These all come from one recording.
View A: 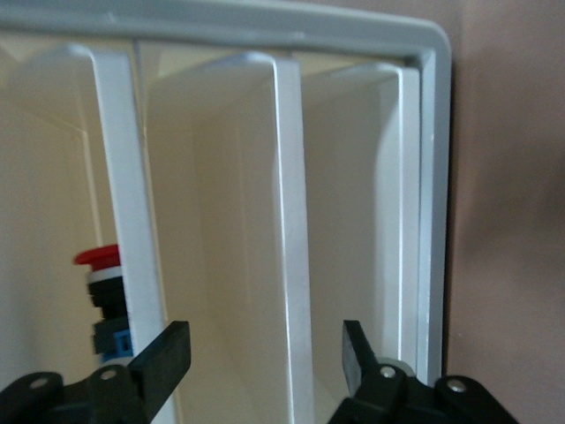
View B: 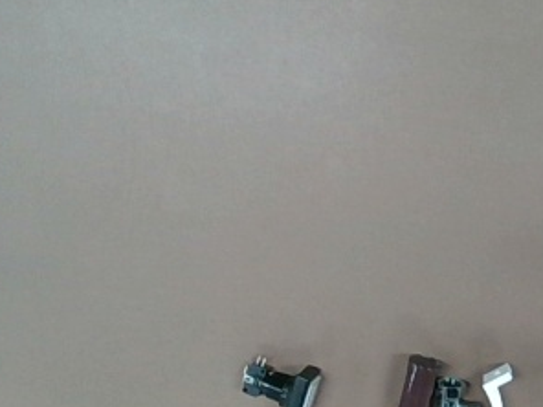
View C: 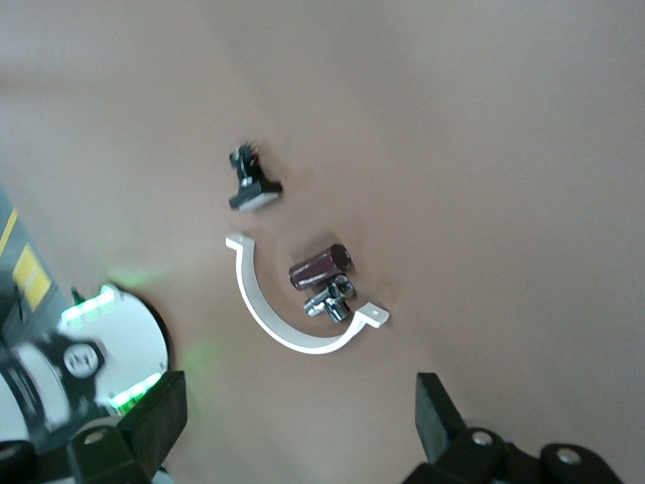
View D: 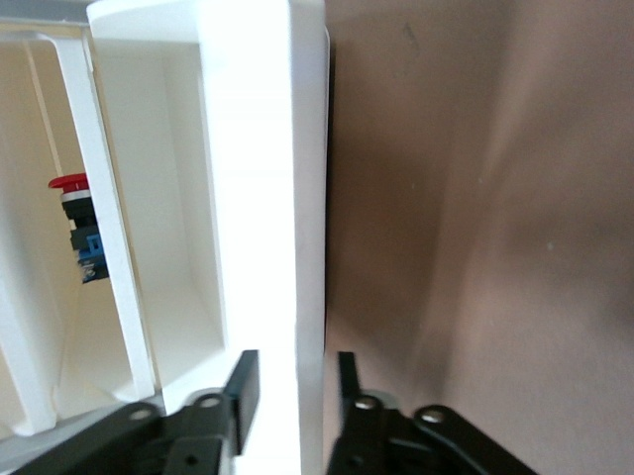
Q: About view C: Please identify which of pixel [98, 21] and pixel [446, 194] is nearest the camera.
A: Pixel [446, 194].
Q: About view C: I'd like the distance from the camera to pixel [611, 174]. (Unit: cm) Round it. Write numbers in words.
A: Twenty-six centimetres.
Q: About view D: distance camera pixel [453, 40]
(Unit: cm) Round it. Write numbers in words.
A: Seventeen centimetres.
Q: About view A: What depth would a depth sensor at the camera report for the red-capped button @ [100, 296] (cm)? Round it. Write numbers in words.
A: Seventeen centimetres.
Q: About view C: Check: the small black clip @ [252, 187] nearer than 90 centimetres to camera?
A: Yes.
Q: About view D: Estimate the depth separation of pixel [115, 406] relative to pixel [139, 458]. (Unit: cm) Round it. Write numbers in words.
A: Seventeen centimetres.
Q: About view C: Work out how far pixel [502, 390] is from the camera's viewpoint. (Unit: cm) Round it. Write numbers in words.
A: Thirty-five centimetres.
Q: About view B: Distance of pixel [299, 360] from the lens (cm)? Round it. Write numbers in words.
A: Sixty-three centimetres.
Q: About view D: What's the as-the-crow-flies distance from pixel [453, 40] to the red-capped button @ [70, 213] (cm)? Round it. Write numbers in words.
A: Twenty-seven centimetres.
